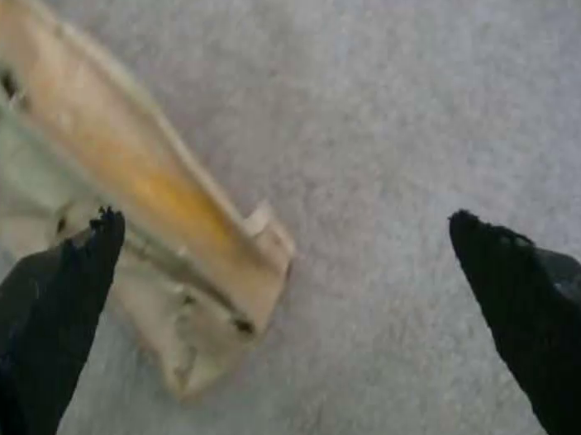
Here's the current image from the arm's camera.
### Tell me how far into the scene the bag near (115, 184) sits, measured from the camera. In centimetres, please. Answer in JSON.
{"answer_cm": 15.9}

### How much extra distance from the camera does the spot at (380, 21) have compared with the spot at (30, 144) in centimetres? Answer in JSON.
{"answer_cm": 10.5}

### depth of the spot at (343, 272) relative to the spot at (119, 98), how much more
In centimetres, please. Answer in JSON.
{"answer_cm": 6.0}

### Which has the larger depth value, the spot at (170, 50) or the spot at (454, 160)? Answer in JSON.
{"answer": "spot at (454, 160)"}

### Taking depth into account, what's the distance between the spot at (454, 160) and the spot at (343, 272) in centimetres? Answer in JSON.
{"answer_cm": 9.3}

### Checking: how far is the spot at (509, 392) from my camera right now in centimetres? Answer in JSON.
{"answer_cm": 24.1}

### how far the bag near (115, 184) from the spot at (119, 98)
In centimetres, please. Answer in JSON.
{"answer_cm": 2.8}

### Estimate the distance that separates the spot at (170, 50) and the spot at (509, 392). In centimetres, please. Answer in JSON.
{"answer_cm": 24.2}

